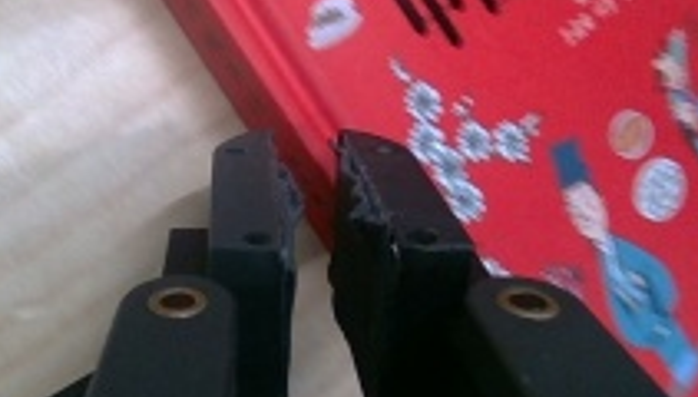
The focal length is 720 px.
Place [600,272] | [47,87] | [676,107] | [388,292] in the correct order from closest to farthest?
[388,292] < [47,87] < [600,272] < [676,107]

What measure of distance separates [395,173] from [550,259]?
4.2 centimetres

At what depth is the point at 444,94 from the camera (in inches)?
4.50

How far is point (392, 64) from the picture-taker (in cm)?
10.8

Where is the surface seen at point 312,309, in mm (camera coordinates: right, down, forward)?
(-5, 16, 103)

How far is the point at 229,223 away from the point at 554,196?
0.223 ft

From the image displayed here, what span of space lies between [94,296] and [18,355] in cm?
1.3

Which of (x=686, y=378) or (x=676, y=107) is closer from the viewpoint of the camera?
(x=686, y=378)

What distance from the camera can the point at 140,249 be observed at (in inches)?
3.99

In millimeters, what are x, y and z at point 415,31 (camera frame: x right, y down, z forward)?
(10, -26, 114)

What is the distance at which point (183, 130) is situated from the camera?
0.110 meters

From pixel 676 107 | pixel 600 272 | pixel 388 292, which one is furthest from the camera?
pixel 676 107

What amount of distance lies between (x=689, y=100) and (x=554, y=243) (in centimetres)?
6.5

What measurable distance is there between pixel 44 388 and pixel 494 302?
5.8 centimetres

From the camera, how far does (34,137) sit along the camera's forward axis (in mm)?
96

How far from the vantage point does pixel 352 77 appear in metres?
0.103

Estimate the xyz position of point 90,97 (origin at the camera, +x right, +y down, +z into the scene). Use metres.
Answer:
(-0.038, -0.015, 0.102)

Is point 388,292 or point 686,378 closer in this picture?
point 388,292

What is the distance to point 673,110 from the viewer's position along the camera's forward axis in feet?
0.521

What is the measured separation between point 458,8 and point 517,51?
0.015m

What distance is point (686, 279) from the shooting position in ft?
0.470

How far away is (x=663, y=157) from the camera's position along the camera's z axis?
0.151m

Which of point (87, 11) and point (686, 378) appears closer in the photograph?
point (87, 11)
